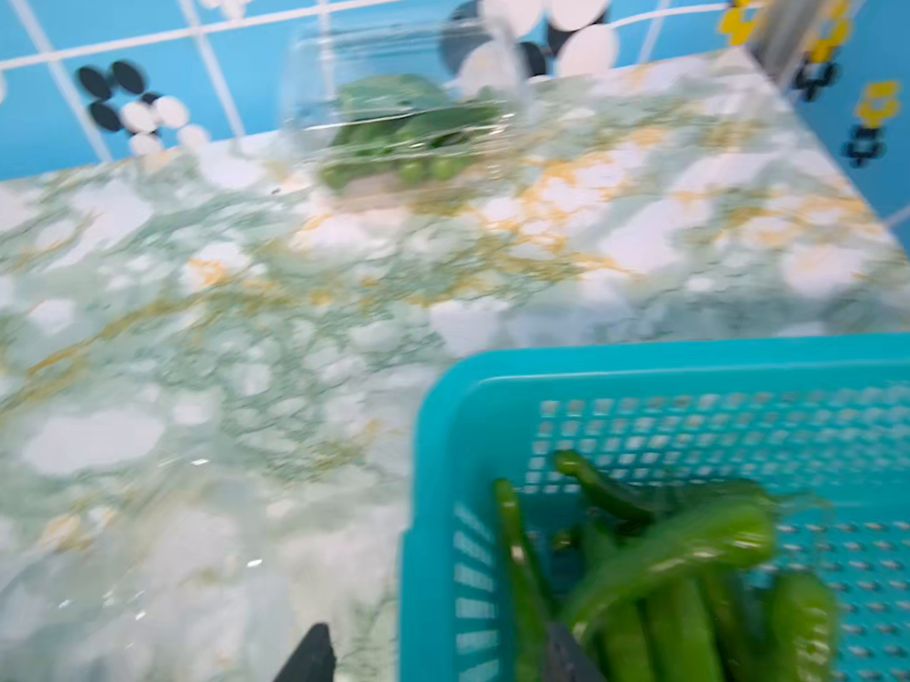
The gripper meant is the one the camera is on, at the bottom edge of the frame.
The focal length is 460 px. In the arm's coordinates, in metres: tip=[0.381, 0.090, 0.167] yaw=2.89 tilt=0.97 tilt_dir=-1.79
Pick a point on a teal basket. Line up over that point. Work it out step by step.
Teal basket: at (908, 426)
Going straight down, the gripper lands at: (430, 653)
Gap right in the picture ≈ 0.206 m
Gap up in the picture ≈ 0.083 m
Picture right, in the arm's axes = (cos(yaw), sin(yaw)) = (cos(2.89), sin(2.89)) = (-0.969, 0.249)
Picture up, in the arm's axes = (-sin(yaw), cos(yaw)) = (-0.249, -0.969)
Move = gap right × picture right + gap up × picture up = 0.206 × (-0.969, 0.249) + 0.083 × (-0.249, -0.969) = (-0.220, -0.029) m
New position = tip + move = (0.381, 0.090) + (-0.220, -0.029) = (0.161, 0.061) m
Distance to move = √((-0.220)² + (-0.029)²) = 0.222 m
Lined up before moving (within 0.02 m)? 0.222 ≥ 0.02, so no
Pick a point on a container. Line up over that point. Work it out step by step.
Container: at (405, 97)
Going straight down, the gripper lands at: (430, 653)
Gap right in the picture ≈ -0.021 m
Gap up in the picture ≈ 0.334 m
Picture right, in the arm's axes = (cos(yaw), sin(yaw)) = (cos(2.89), sin(2.89)) = (-0.969, 0.249)
Picture up, in the arm's axes = (-sin(yaw), cos(yaw)) = (-0.249, -0.969)
Move = gap right × picture right + gap up × picture up = -0.021 × (-0.969, 0.249) + 0.334 × (-0.249, -0.969) = (-0.063, -0.329) m
New position = tip + move = (0.381, 0.090) + (-0.063, -0.329) = (0.318, -0.239) m
Distance to move = √((-0.063)² + (-0.329)²) = 0.335 m
Lined up before moving (within 0.02 m)? 0.335 ≥ 0.02, so no
